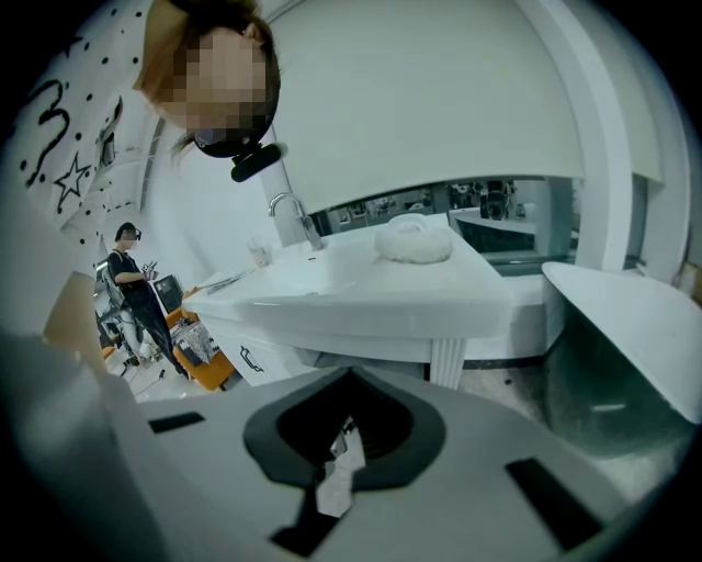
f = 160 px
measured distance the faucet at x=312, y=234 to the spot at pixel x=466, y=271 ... 551 mm.
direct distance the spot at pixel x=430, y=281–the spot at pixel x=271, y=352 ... 434 mm.
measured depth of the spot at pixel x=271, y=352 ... 411 mm.
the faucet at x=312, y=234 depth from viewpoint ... 614 mm.
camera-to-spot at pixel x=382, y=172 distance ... 646 mm.
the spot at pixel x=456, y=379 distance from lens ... 226 mm.
